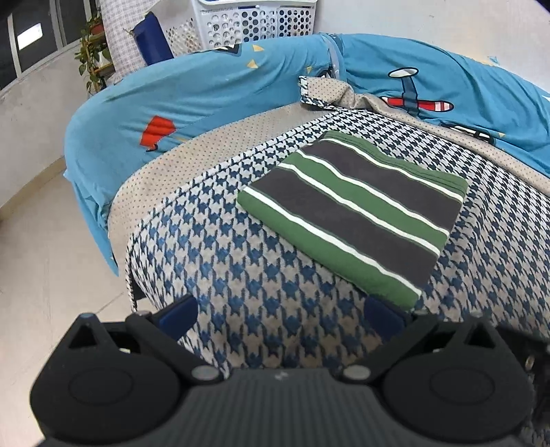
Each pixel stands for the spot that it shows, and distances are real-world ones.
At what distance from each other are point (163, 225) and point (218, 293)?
12.4 cm

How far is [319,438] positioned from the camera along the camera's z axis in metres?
0.038

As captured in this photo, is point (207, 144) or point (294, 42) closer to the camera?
point (207, 144)

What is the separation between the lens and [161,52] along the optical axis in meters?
0.531

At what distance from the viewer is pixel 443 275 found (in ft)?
0.705

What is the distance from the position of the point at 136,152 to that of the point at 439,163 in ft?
1.514

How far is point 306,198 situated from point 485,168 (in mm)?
338

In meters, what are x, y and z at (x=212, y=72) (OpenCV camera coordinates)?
(-0.110, -0.263, 0.338)

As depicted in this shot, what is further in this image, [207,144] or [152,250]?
[207,144]

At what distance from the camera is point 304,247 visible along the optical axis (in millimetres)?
226

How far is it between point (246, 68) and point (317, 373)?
0.457 metres

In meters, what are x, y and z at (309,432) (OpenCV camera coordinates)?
(0.006, 0.039, 0.040)

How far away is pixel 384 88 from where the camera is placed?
468 mm

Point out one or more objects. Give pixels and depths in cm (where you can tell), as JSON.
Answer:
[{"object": "houndstooth blanket", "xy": [241, 285], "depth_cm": 22.7}, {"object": "potted plant", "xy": [95, 52]}, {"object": "dotted beige cover", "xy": [193, 151], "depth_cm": 36.4}, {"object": "striped garment", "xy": [354, 215], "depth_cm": 23.6}, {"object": "blue cartoon-print sheet", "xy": [206, 83], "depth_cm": 34.1}]

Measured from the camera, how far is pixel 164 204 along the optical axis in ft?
0.993

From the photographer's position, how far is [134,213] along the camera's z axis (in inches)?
11.93

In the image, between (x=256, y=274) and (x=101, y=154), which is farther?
(x=101, y=154)

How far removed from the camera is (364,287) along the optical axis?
0.198 meters
